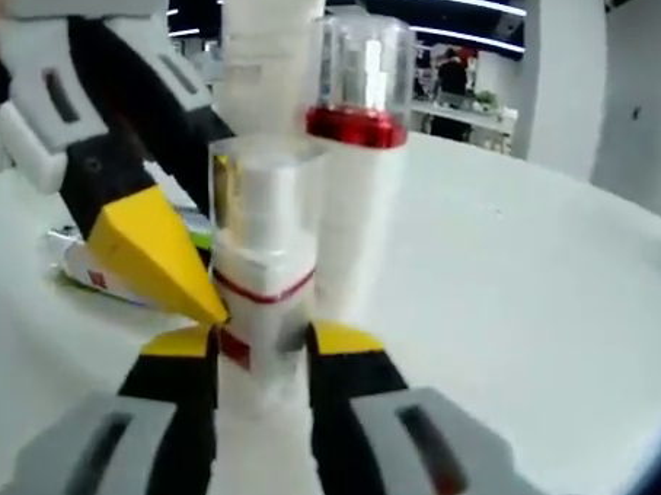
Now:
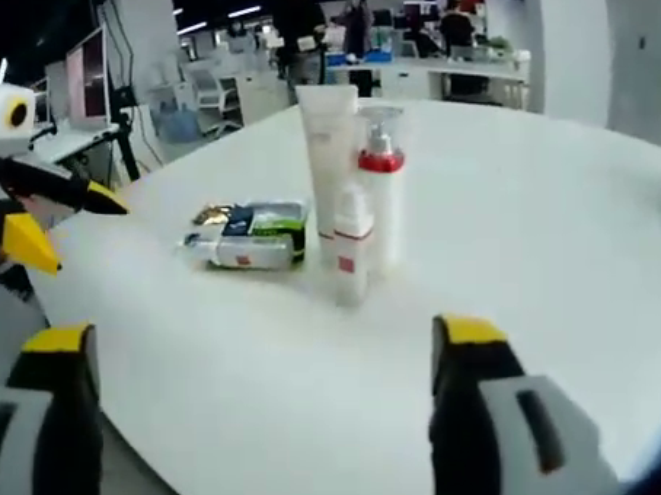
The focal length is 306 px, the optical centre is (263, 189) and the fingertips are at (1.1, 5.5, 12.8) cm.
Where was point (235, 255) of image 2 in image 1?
[86, 267]
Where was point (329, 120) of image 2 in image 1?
[268, 43]
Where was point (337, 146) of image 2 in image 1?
[272, 87]
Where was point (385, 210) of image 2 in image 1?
[350, 219]
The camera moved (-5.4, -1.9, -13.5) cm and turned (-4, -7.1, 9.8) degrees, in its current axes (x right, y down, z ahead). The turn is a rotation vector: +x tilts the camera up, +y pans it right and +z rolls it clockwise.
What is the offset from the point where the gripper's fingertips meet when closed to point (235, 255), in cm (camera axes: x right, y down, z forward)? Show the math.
In image 1: (86, 267)
Lens distortion: too large to triangulate
Estimated depth ~ 33.2 cm
Right of the camera ~ -3.1 cm
Down from the camera ~ 7.4 cm
From the fingertips = (right, down, depth) - fingertips = (-3.1, 7.4, 33.2) - (1.1, 5.5, 12.8) = (-4.2, 1.9, 20.4) cm
If I closed now, would that point be between the fingertips? no
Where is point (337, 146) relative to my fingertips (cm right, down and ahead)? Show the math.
In image 1: (272, 87)
Lens distortion: small
Corrected for the turn = (272, 87) rotated by (4, 7.1, -9.8) degrees = (291, 58)
Parallax in y = 58 - 146 = -88 px
Pixels from centre = 58 - 189 = -131 px
Depth = (focal length * move down - pixels from centre * move ahead) / parallax = (306 * (-1.9) - (-131) * (-13.5)) / (-88) = (-581.4 - 1768.5) / (-88) = -2349.9 / (-88) = 26.7 cm
Right of the camera ~ 6.6 cm
Down from the camera ~ -3.8 cm
From the fingertips = (right, down, depth) - fingertips = (6.6, -3.8, 26.7) - (1.1, 5.5, 12.8) = (5.5, -9.3, 13.9) cm
If I closed now, would that point be between the fingertips? no
